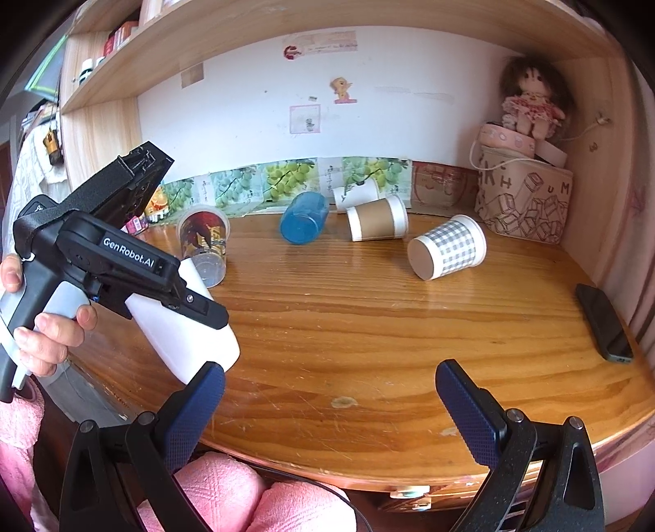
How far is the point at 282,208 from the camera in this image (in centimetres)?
52.9

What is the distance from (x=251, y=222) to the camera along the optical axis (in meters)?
0.50

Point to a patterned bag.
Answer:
(522,201)

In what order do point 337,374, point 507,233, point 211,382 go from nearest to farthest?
point 211,382 → point 337,374 → point 507,233

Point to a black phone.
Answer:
[604, 323]

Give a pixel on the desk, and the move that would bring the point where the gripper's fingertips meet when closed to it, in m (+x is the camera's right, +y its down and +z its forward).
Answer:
[369, 327], offset (0.035, 0.001, 0.110)

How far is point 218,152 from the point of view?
54.7 centimetres

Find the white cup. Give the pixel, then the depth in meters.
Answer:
(184,332), 0.154 meters

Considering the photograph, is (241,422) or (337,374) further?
(337,374)

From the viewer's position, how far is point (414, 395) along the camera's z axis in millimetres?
176

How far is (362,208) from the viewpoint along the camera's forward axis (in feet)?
1.18

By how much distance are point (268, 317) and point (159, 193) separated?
619 millimetres

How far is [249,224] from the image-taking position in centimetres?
48.4

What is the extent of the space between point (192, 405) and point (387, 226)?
0.34 m

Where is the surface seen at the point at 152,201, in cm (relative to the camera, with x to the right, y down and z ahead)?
(-51.8, -25.4, 56.2)

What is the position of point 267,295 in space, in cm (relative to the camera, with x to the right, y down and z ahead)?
(-7.4, 0.8, 28.9)

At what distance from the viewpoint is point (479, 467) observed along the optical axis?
11.8 centimetres

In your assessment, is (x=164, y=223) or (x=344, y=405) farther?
(x=164, y=223)

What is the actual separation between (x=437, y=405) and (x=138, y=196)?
27.7 cm

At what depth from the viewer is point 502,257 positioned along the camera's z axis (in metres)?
0.34

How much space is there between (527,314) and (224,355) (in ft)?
1.05
